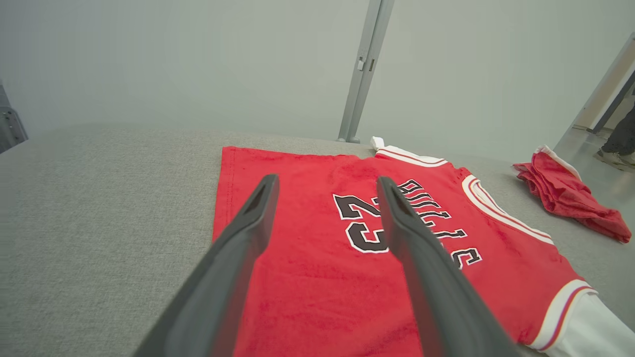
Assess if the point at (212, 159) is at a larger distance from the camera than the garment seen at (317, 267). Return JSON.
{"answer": true}
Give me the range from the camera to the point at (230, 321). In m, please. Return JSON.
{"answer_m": 0.063}
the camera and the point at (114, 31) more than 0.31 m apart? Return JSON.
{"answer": true}
